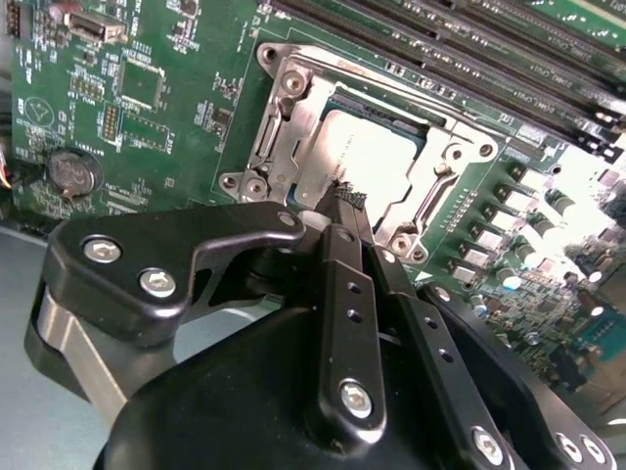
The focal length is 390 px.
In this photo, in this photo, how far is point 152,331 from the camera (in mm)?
68

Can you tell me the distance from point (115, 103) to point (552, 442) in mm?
181

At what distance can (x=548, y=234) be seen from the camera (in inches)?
6.54

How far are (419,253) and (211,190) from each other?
0.332 ft

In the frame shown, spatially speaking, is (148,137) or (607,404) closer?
(148,137)

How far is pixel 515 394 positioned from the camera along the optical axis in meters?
0.091

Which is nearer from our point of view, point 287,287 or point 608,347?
point 287,287

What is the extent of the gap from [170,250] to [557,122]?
0.148 m

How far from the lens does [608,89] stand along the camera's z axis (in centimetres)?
14.0

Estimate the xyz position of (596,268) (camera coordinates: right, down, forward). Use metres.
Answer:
(0.128, 0.016, 0.172)

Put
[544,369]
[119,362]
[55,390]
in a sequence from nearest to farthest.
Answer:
[119,362] → [55,390] → [544,369]

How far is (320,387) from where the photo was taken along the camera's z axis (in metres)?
0.063

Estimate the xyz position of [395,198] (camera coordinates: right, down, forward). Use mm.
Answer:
(35, -15, 164)

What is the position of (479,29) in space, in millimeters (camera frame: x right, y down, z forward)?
(59, -71, 134)

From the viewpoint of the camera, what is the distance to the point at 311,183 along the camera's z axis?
16.2 cm

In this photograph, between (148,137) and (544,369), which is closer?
(148,137)

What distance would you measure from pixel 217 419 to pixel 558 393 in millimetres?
226

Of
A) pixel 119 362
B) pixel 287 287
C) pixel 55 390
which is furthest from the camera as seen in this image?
pixel 55 390

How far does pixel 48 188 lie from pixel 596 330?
0.921ft

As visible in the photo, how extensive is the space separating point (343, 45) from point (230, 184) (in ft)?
0.247

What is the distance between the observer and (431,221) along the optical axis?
0.176m

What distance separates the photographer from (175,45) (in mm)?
146

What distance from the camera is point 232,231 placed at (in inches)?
3.77
